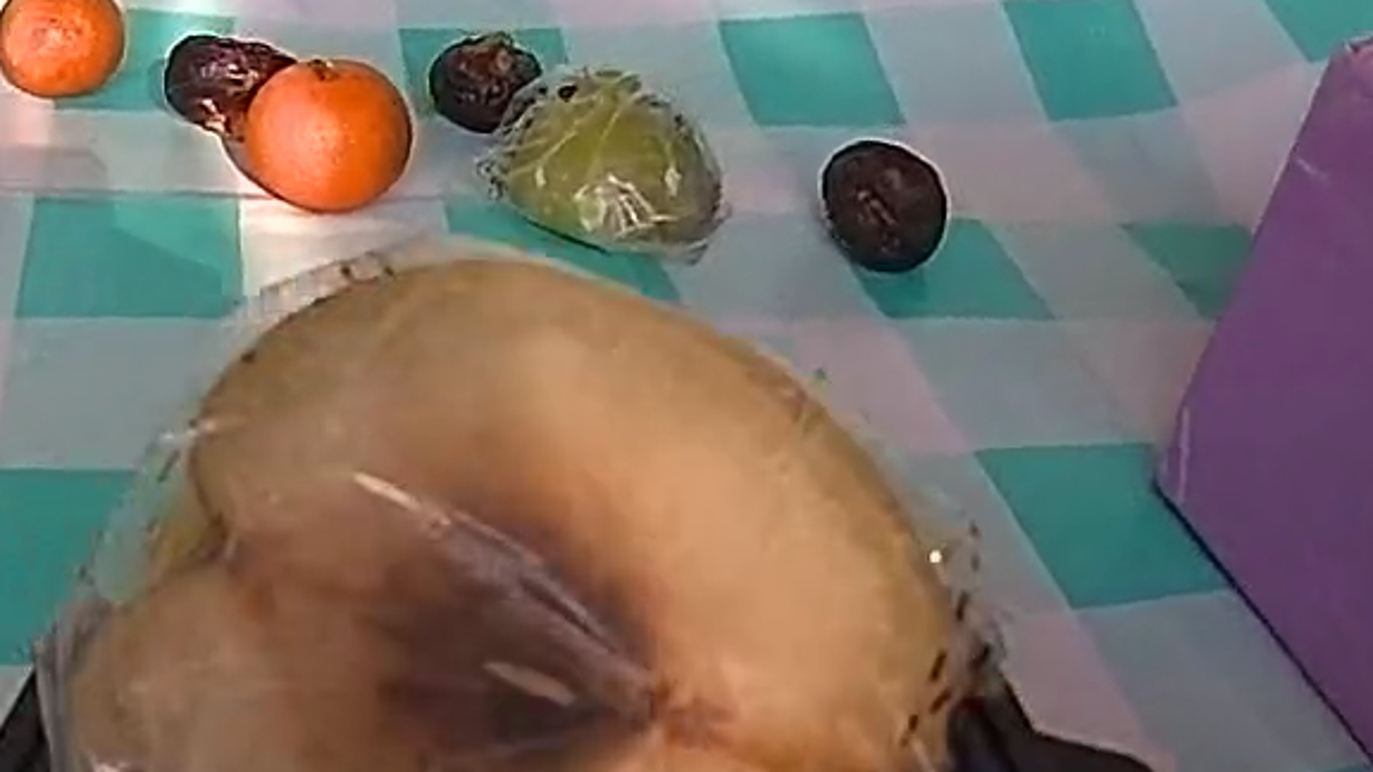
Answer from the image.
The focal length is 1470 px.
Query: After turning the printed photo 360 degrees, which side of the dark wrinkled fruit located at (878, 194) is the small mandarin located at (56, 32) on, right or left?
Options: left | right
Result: left
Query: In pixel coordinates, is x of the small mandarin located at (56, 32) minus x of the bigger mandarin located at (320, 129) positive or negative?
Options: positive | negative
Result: negative
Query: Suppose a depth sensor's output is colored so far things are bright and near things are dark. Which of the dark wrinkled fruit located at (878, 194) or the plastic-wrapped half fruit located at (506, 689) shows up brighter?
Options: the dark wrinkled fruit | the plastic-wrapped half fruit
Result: the dark wrinkled fruit
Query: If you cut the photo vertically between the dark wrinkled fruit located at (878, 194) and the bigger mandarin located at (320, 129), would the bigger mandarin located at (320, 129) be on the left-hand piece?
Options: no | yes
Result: yes
